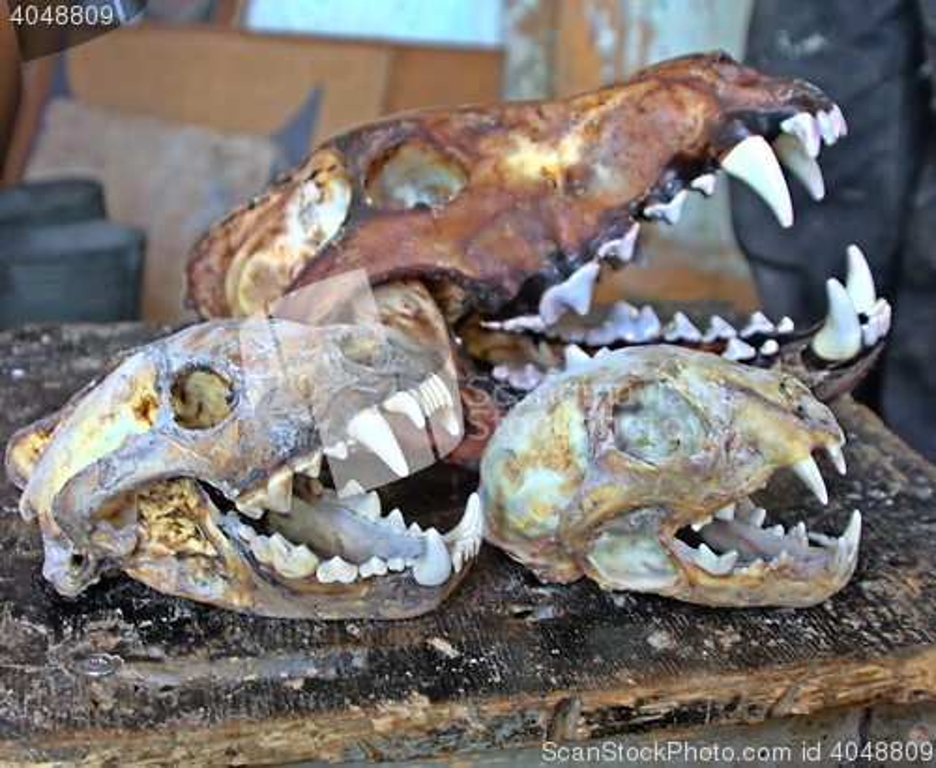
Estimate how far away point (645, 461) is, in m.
0.484
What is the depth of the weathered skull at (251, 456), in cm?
47.7
